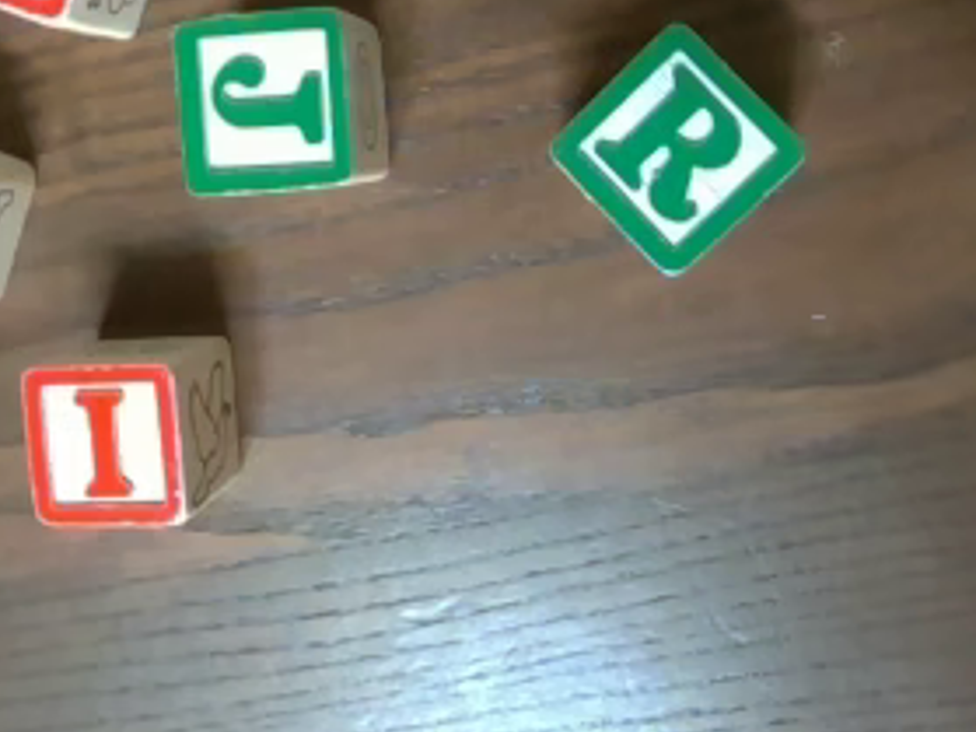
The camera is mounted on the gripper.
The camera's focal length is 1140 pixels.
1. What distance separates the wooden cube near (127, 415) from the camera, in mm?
204 mm or so.
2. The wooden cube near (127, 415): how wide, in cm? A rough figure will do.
Looks like 4 cm.
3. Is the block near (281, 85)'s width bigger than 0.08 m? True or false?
False.
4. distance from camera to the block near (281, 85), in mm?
192 mm, roughly.
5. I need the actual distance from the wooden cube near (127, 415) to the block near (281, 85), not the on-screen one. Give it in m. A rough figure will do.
roughly 0.07 m
